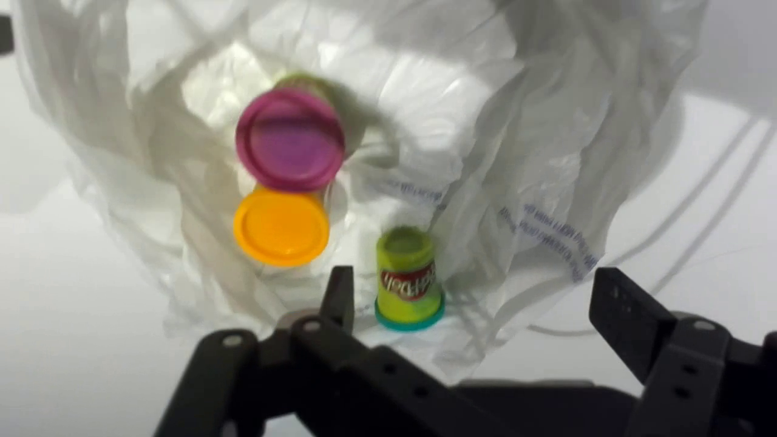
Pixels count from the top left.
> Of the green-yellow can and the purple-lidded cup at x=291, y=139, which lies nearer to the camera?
the purple-lidded cup
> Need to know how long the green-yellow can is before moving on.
7.2 centimeters
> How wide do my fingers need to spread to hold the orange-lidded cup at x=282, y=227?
5.0 centimeters
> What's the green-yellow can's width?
4.0 centimeters
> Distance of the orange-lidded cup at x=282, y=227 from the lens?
24.0 centimeters
